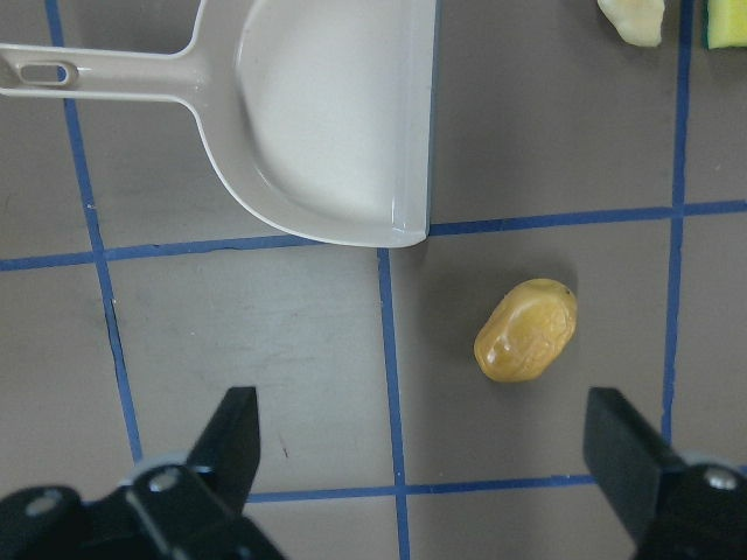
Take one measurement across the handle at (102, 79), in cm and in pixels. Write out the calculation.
Actual span ≈ 3.3 cm
Edges: (102, 98), (103, 50)
Apparent span = √((103 - 102)² + (98 - 50)²) = 48 px
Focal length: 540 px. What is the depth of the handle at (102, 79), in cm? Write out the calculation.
Depth = focal length · actual span / apparent span = 540 · 3.3 / 48 = 37.1 cm
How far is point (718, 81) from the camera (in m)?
0.424
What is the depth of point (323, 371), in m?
0.485
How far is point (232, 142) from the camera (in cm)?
42.9
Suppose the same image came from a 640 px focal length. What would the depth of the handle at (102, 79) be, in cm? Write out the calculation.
Depth = focal length · actual span / apparent span = 640 · 3.3 / 48 = 44.0 cm
